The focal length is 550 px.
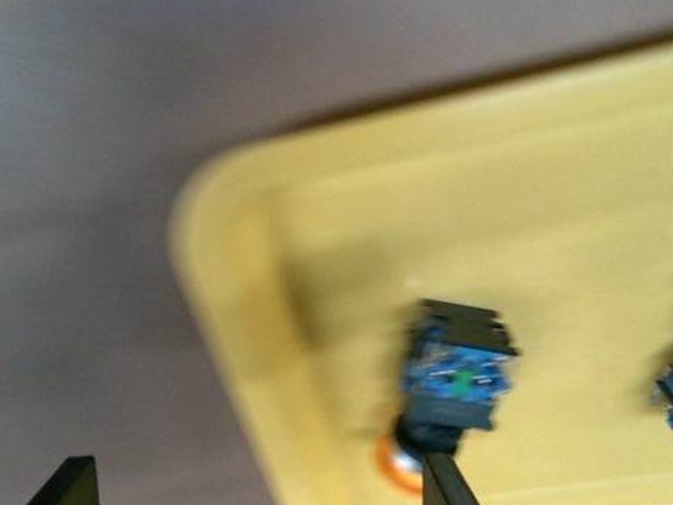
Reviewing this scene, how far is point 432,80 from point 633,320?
0.13 m

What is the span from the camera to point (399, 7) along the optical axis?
17.1 centimetres

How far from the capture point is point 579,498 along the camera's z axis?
28.5cm

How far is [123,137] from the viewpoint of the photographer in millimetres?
189

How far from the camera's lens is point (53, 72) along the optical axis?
0.18m

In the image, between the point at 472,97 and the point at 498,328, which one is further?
the point at 498,328

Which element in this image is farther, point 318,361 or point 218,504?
point 218,504

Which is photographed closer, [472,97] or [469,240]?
[472,97]

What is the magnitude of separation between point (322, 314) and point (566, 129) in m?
0.11

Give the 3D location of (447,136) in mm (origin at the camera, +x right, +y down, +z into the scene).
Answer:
(32, -34, 165)

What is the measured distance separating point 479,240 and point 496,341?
0.127 ft

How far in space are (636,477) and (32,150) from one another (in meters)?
0.31

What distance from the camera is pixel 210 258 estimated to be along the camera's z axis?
18.1 centimetres

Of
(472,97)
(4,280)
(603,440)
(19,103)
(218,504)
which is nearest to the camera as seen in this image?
(472,97)

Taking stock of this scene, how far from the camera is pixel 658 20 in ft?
0.57

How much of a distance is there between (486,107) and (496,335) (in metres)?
0.09

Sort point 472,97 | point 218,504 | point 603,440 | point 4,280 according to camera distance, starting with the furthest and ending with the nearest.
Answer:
1. point 218,504
2. point 603,440
3. point 4,280
4. point 472,97

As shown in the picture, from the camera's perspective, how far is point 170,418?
0.837ft

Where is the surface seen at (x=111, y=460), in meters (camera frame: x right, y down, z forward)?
(-0.114, 0.105, 0.269)

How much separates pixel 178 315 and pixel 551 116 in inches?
6.17

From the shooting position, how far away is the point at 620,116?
19.0 cm

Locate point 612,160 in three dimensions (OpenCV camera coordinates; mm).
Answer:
(95, -32, 198)

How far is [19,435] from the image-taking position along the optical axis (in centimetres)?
26.1
